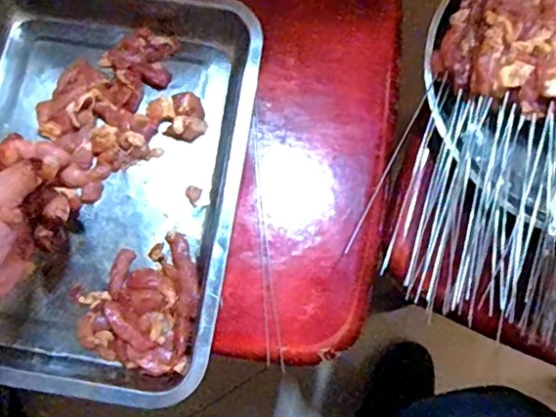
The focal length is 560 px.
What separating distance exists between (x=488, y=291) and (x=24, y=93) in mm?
439

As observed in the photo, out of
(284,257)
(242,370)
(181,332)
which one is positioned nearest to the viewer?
(181,332)

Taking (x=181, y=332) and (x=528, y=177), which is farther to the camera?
(x=528, y=177)

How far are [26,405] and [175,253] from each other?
1.503ft

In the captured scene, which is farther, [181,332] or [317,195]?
[317,195]

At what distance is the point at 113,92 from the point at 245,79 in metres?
0.12

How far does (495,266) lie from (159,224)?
0.924 ft

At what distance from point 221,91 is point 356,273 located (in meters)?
0.21

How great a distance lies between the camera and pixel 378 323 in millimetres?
889

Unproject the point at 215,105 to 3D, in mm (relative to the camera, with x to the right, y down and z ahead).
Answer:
(-59, -93, 516)

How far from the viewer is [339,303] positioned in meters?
0.48

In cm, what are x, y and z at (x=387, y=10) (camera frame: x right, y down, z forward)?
(10.6, -19.5, 57.2)

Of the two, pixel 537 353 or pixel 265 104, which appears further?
pixel 265 104

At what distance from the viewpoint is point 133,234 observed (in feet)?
1.56

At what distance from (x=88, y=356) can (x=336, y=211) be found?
246mm

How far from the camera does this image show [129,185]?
0.48 m

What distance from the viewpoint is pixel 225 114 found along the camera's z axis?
507 mm

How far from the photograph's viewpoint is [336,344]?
482mm

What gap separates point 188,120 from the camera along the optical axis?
0.49m

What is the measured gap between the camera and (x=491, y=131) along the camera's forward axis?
0.51 m

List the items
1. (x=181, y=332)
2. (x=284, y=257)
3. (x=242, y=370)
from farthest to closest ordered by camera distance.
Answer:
(x=242, y=370)
(x=284, y=257)
(x=181, y=332)

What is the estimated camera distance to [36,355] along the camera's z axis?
17.25 inches

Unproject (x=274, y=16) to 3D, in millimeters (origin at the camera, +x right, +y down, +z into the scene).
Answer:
(-6, -189, 563)
